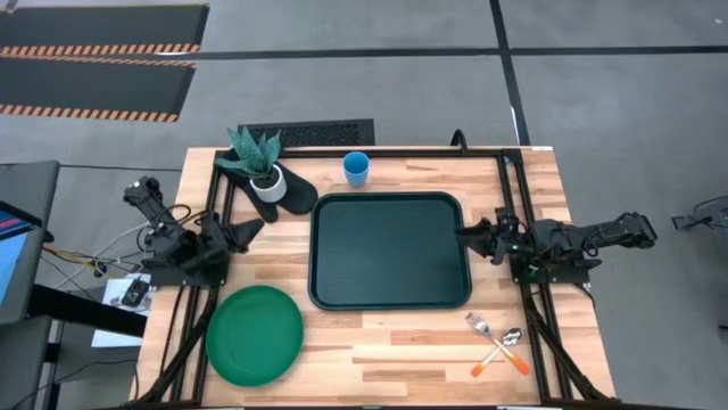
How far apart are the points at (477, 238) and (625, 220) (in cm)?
36.9
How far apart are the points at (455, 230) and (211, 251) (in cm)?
58.2
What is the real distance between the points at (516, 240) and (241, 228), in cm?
63.8
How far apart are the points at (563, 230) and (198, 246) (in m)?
0.807
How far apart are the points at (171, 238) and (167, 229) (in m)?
0.033
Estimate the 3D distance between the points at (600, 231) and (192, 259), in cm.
94.8
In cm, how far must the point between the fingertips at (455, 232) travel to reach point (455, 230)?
2.6
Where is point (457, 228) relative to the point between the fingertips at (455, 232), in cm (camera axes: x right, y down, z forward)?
1.1, -1.0, 2.2
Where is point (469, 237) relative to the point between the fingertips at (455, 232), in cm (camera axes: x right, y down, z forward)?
2.2, 0.8, -3.9
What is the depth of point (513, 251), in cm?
84.8
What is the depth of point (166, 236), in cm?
76.1
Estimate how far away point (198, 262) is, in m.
0.819
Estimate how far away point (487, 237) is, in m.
0.820
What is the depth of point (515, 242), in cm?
84.2
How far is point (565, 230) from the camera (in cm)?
77.7
